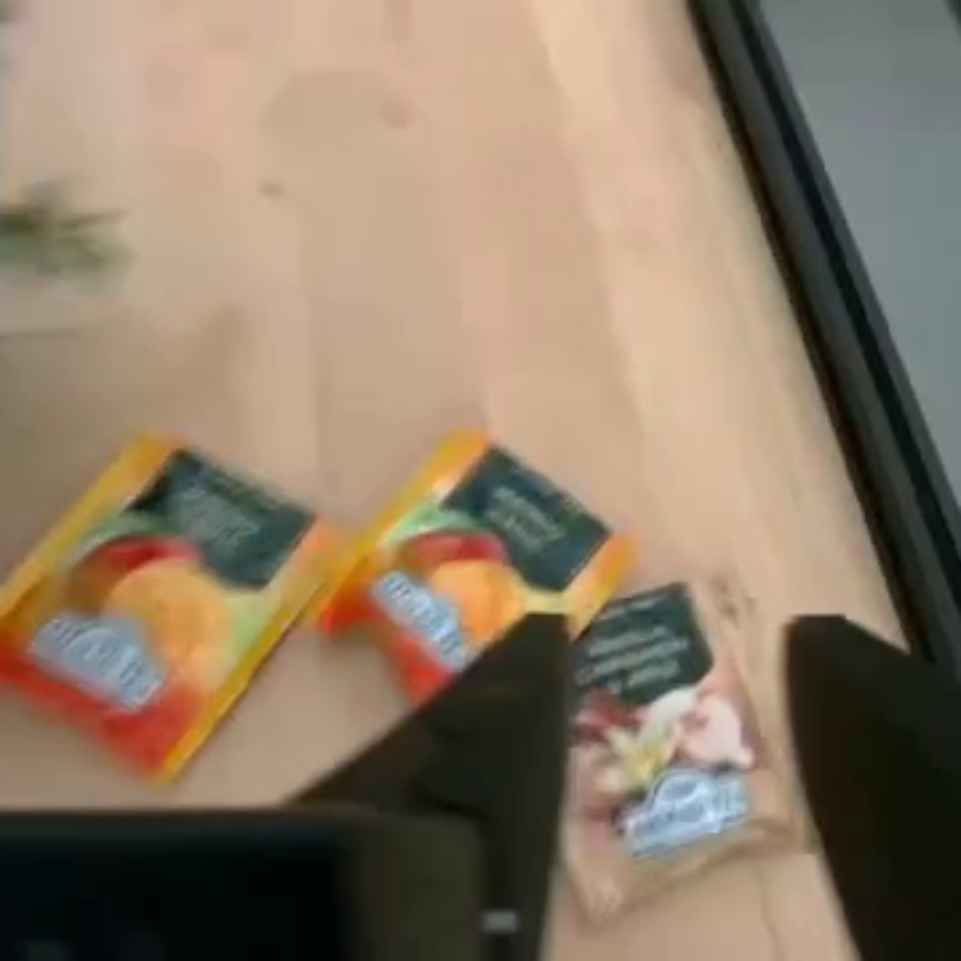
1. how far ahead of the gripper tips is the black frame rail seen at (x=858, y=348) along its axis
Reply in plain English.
The black frame rail seen at (x=858, y=348) lies ahead of the gripper tips, along the gripper axis, by 18.3 cm.
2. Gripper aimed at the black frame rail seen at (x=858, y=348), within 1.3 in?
no
